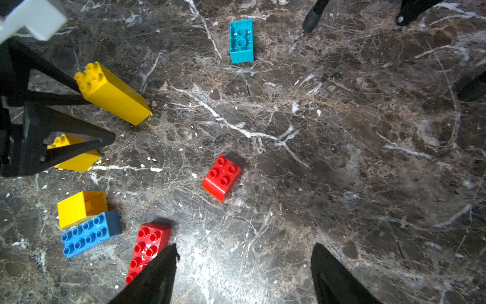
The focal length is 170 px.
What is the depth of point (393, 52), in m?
0.224
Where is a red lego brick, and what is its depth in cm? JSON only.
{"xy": [225, 172], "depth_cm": 20.8}
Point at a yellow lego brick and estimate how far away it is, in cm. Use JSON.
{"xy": [103, 89], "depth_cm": 18.9}
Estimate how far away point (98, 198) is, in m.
0.234
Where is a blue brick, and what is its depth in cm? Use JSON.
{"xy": [100, 227], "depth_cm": 21.9}
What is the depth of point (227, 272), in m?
0.204
